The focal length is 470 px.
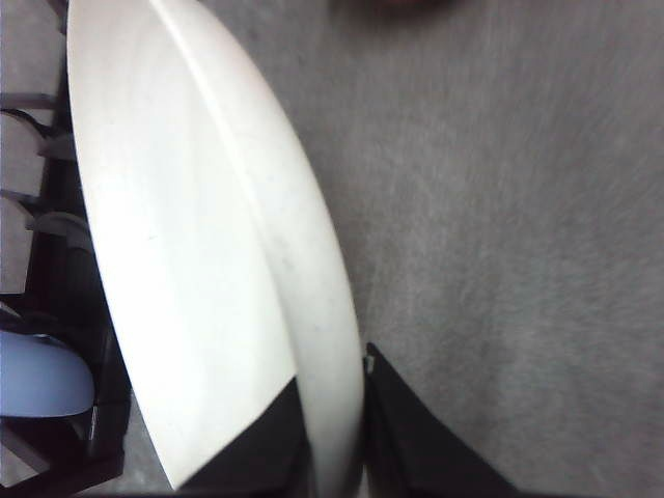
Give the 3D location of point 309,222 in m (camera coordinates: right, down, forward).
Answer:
(-0.006, -0.004, 0.073)

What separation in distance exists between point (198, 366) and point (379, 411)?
144 mm

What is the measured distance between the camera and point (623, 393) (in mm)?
177

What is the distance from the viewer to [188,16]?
0.260ft

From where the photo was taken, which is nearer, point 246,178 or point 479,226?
point 246,178

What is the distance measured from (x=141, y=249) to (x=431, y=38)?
17.2cm

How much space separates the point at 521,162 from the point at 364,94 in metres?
0.087

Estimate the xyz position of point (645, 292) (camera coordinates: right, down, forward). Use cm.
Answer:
(11.1, 1.6, 17.5)

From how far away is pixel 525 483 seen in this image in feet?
0.627

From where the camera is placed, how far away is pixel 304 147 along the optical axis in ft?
0.851

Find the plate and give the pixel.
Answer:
(198,240)

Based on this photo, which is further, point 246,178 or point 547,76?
point 547,76

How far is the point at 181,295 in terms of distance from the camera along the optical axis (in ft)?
0.718

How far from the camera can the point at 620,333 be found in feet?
0.586

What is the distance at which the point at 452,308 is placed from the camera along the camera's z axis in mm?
211

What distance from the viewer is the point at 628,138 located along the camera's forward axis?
18.2 cm

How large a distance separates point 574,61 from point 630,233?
73 millimetres

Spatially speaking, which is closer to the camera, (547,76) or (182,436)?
(547,76)
